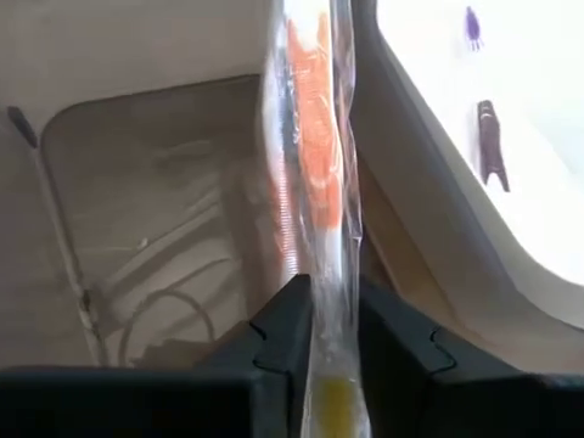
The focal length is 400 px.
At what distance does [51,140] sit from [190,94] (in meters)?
0.063

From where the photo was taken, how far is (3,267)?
14.8 centimetres

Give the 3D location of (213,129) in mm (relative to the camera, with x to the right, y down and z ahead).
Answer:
(-37, -42, 183)

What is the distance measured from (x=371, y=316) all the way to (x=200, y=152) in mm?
122

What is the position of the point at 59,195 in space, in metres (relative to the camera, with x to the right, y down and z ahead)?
(-0.092, -0.009, 0.155)

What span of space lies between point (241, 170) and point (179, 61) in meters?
0.056

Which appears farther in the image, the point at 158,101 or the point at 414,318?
the point at 158,101

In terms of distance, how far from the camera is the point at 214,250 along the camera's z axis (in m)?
0.164

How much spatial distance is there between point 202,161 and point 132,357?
85 mm

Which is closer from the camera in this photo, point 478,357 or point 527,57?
point 478,357

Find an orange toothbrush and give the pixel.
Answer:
(312, 183)

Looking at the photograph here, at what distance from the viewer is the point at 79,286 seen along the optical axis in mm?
147

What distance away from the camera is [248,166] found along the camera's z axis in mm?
182

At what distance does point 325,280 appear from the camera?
0.096 meters

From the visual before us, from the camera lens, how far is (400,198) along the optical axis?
0.613 ft

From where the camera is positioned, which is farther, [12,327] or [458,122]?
[458,122]

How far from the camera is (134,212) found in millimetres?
160

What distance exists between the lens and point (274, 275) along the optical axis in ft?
0.546
